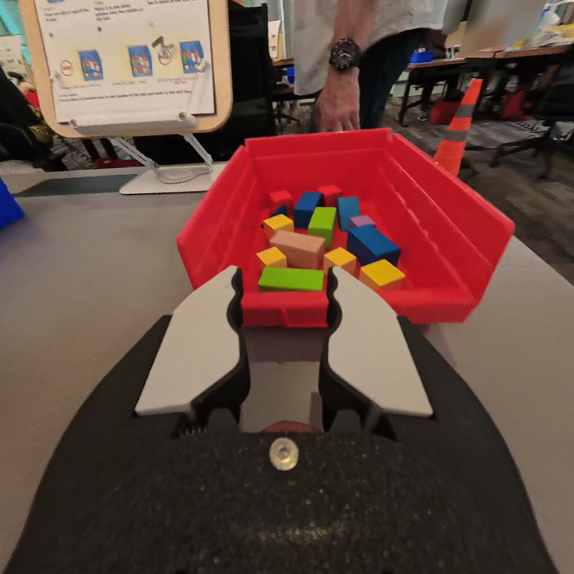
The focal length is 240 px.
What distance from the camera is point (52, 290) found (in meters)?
0.297

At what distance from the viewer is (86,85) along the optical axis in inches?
15.92

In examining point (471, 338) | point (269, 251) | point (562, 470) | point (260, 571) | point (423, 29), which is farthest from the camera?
point (423, 29)

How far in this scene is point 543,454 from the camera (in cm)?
14.6

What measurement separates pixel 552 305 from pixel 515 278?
4.0cm

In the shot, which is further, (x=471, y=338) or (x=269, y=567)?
(x=471, y=338)

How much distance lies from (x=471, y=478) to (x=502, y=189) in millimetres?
2580

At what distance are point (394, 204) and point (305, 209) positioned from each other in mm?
115

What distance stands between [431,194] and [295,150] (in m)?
0.220

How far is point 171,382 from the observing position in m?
0.067

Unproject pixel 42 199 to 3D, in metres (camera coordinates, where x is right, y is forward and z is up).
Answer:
(-0.541, 0.533, 0.194)

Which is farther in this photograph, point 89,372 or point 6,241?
point 6,241

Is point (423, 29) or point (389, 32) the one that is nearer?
point (389, 32)

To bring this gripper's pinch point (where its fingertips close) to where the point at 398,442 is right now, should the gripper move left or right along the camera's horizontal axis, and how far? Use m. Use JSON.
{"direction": "right", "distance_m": 0.026}

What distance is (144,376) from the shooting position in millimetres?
68

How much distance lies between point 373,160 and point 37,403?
47.0 centimetres

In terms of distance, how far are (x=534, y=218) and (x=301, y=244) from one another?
6.787 ft

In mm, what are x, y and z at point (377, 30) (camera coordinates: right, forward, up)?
(211, 561, 598)

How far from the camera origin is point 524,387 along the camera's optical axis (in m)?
0.174

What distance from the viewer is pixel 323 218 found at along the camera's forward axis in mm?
310

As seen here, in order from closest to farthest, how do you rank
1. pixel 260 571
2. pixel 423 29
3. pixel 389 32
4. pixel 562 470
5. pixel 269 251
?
pixel 260 571 < pixel 562 470 < pixel 269 251 < pixel 389 32 < pixel 423 29

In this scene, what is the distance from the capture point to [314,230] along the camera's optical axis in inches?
11.70

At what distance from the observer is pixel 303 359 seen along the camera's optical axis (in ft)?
0.671

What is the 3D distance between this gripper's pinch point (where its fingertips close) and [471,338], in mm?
179

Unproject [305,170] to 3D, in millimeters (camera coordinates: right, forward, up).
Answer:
(29, 381, 185)

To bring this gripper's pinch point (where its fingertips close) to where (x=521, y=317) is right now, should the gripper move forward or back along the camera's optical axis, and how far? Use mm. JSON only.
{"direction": "forward", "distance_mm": 75}

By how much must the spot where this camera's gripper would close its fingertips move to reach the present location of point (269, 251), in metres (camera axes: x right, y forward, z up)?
(-0.019, 0.131, 0.030)
